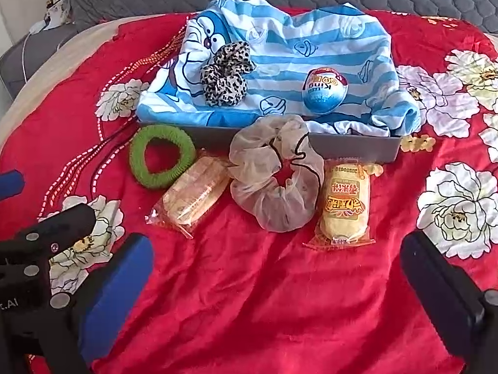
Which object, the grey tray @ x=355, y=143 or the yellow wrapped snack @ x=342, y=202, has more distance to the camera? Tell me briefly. The grey tray lies farther out.
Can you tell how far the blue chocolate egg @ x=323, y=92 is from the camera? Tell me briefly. Somewhere near 33.2 cm.
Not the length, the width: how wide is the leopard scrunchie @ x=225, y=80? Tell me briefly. Best guess: 7.9 cm.
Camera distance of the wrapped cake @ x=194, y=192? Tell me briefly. Close to 27.9 cm.
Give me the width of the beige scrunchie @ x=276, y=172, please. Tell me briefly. About 8.2 cm, judging by the image.
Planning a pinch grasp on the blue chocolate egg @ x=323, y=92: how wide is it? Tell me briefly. Somewhere near 4.9 cm.
